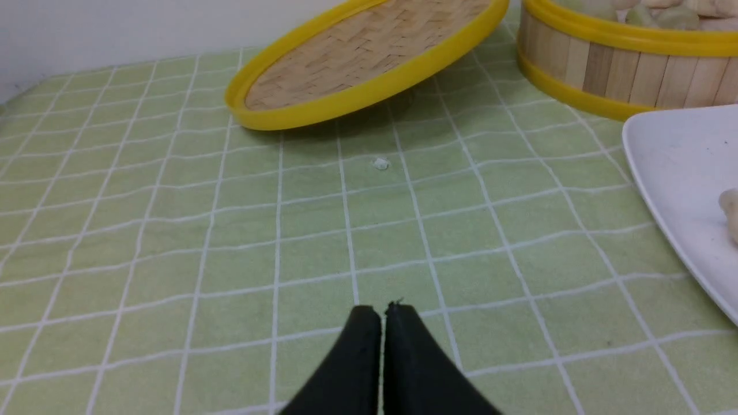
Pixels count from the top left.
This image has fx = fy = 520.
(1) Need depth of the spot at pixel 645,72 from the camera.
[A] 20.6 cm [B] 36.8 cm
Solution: B
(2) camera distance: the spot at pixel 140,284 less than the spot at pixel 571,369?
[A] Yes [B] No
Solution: B
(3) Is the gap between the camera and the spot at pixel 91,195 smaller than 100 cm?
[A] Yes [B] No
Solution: A
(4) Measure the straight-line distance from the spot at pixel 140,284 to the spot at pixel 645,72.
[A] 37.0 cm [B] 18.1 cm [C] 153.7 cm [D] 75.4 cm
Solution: A
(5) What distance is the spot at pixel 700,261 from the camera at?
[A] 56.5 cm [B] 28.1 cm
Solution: B
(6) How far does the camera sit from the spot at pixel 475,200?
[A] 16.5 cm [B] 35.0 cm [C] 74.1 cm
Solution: B
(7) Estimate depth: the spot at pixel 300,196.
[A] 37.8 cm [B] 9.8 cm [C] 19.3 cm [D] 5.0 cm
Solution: A
